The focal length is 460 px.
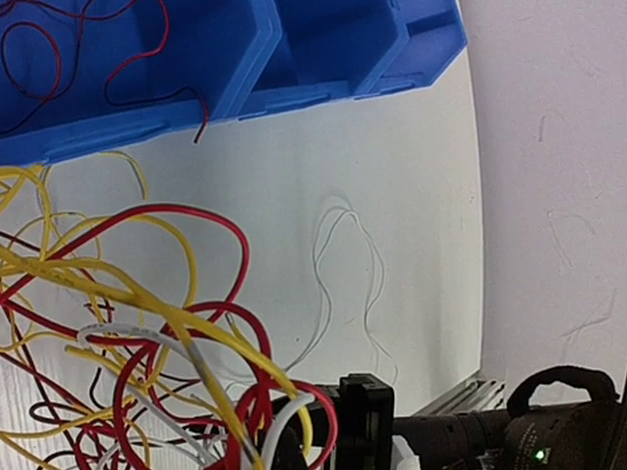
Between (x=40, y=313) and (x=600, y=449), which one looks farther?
(x=40, y=313)

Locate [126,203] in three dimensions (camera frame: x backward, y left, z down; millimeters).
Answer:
(-276, 120, -20)

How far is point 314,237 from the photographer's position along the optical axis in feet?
1.360

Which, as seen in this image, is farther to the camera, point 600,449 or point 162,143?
point 162,143

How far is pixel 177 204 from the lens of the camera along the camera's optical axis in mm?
305

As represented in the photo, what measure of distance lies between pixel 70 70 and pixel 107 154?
60 mm

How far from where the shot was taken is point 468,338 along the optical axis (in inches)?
27.26

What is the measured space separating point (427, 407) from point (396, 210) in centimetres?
28.0

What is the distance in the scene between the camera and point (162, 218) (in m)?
0.296

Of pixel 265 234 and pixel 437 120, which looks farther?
pixel 437 120

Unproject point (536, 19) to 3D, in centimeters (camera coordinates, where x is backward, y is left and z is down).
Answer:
(-68.5, -40.7, -37.4)

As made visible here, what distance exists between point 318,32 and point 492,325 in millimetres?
611

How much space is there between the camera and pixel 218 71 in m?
0.239

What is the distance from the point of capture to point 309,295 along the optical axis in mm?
407

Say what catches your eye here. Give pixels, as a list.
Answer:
- wires [90, 293]

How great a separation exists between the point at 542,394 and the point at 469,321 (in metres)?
0.189

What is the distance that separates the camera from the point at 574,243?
0.674 meters

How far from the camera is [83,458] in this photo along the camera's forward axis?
238 millimetres
